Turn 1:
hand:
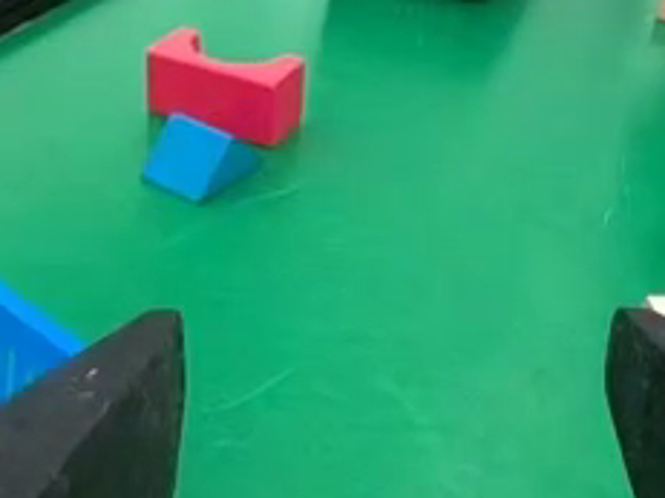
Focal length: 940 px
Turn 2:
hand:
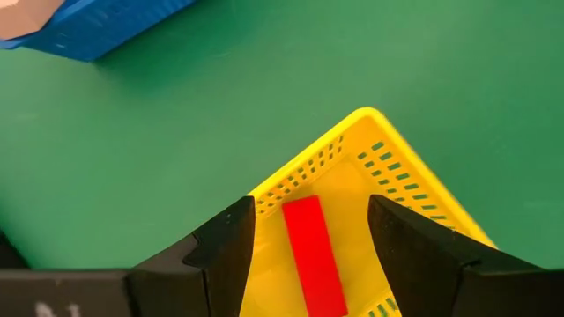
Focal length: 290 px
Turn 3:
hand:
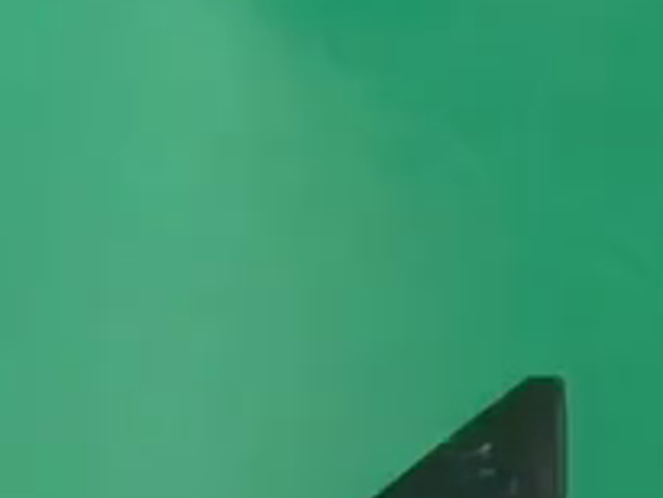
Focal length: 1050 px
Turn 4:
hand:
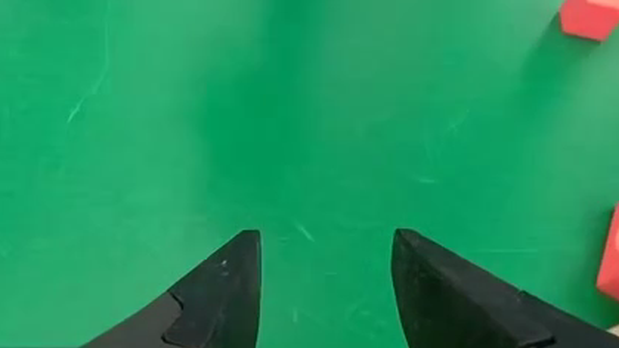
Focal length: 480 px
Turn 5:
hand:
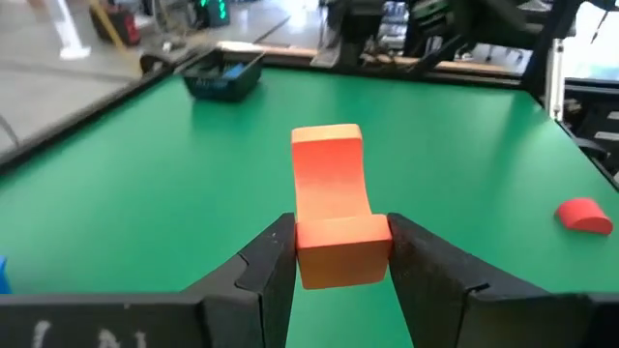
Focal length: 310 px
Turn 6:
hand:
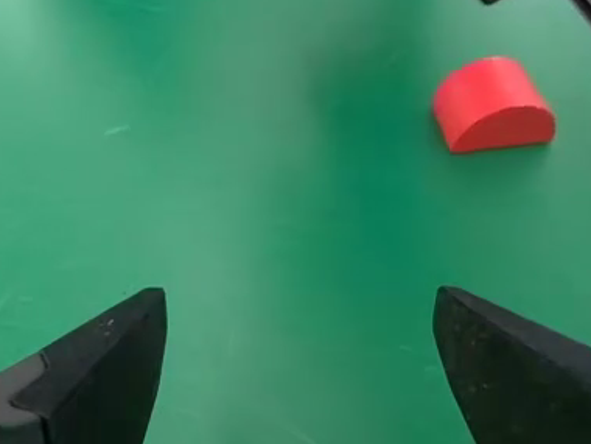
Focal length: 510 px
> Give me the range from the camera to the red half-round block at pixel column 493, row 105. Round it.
Estimated at 19 centimeters.
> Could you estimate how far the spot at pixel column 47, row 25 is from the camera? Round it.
It's about 28 centimeters away.
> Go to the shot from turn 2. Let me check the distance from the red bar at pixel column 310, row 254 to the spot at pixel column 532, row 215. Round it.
Somewhere around 15 centimeters.
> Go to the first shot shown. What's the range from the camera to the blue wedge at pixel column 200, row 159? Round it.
About 35 centimeters.
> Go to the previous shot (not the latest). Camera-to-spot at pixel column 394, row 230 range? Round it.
Maybe 9 centimeters.
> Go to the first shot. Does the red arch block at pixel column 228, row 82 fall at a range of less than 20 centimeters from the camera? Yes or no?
No.
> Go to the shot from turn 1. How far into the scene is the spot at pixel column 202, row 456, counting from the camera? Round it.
About 25 centimeters from the camera.
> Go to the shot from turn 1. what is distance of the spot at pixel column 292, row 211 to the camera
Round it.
Looks like 35 centimeters.
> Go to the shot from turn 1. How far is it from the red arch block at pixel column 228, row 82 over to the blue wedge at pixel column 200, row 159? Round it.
They're about 4 centimeters apart.
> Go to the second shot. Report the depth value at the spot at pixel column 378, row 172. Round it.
Maybe 18 centimeters.
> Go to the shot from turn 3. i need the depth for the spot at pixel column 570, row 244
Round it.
It's about 24 centimeters away.
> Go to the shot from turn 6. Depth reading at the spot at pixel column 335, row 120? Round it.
Roughly 22 centimeters.
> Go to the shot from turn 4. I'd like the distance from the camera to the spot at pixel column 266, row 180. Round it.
25 centimeters, roughly.
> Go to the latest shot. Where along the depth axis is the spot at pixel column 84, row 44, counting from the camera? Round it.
Looks like 27 centimeters.
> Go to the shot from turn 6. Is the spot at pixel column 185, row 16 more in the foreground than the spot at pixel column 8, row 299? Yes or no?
No.
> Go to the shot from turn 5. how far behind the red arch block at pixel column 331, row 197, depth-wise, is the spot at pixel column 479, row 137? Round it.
The spot at pixel column 479, row 137 is farther by 35 centimeters.
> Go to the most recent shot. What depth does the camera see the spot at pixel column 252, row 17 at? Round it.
That's 27 centimeters.
